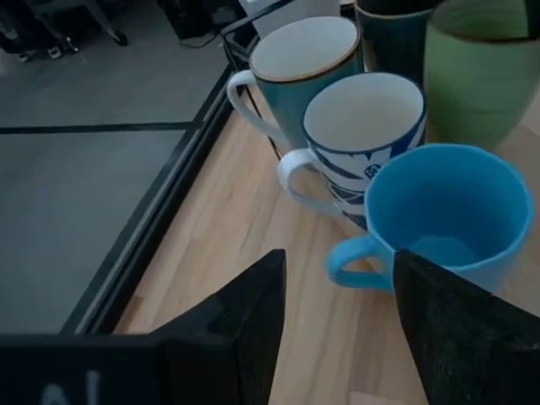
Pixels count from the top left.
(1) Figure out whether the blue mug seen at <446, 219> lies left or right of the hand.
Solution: From what I can see, right.
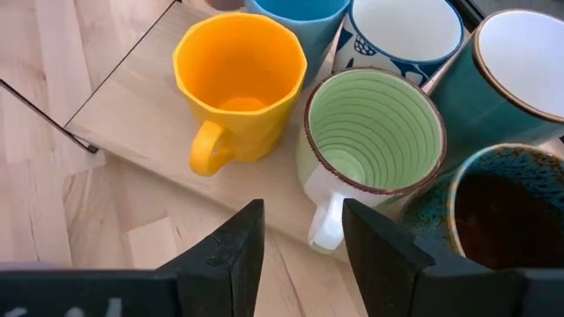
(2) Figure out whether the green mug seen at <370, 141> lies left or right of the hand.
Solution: From what I can see, right.
